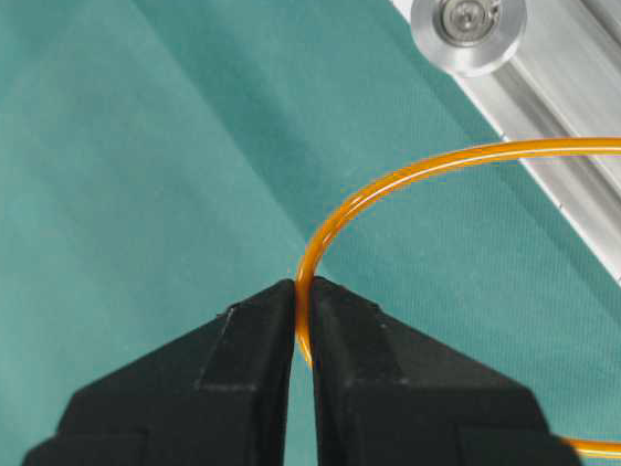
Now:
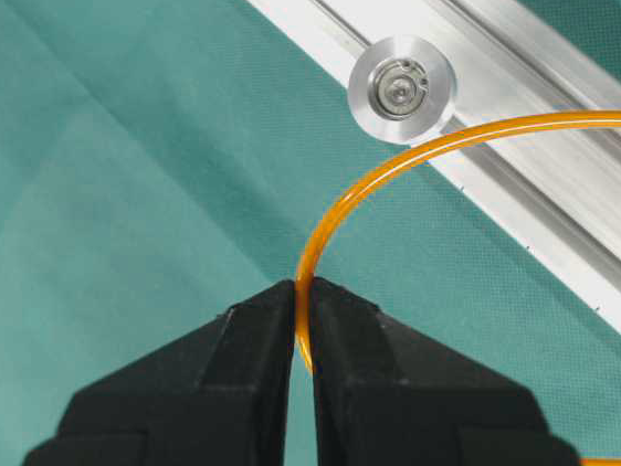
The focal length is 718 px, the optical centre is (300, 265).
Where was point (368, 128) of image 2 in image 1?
[425, 51]
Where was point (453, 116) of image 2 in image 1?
[509, 60]
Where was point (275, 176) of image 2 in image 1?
[301, 95]
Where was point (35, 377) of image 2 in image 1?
[13, 268]
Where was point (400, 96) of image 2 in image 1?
[466, 22]
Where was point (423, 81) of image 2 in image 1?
[494, 9]
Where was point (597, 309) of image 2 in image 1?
[620, 279]
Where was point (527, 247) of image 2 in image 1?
[559, 207]
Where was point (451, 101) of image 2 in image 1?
[519, 36]
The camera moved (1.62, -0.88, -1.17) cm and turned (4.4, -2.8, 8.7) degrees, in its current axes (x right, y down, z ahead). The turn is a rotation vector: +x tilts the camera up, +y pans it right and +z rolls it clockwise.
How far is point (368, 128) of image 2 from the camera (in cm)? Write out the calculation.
In image 1: (425, 51)
Lens distortion: small
Without the rotation = (425, 51) rotated by (-4.4, 2.8, -8.7) degrees = (429, 89)
Shift in x = 429 − 368 = 61 px
Pixels from centre = 429 − 300 = 129 px
Depth = (focal length × move right − pixels from centre × move ahead) ÷ shift = (718 × 1.62 − 129 × (-1.17)) ÷ 61 = (1163.16 − (-150.93)) ÷ 61 = 1314.09 ÷ 61 = 21.5 cm
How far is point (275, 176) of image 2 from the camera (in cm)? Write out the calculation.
In image 1: (301, 95)
Lens distortion: small
Without the rotation = (301, 95) rotated by (-4.4, 2.8, -8.7) degrees = (314, 151)
Shift in x = 314 − 275 = 39 px
Pixels from centre = 314 − 300 = 14 px
Depth = (focal length × move right − pixels from centre × move ahead) ÷ shift = (718 × 1.62 − 14 × (-1.17)) ÷ 39 = (1163.16 − (-16.38)) ÷ 39 = 1179.54 ÷ 39 = 30.2 cm
